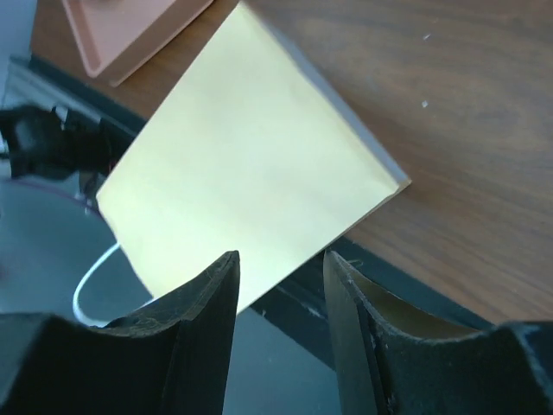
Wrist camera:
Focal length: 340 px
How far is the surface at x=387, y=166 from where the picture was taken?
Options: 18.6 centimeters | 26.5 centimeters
26.5 centimeters
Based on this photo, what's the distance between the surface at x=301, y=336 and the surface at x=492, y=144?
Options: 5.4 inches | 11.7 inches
11.7 inches
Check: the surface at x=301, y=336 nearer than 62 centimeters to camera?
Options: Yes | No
Yes
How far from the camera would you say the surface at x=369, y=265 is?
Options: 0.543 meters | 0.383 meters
0.383 meters
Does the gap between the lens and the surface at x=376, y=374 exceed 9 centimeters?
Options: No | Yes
No
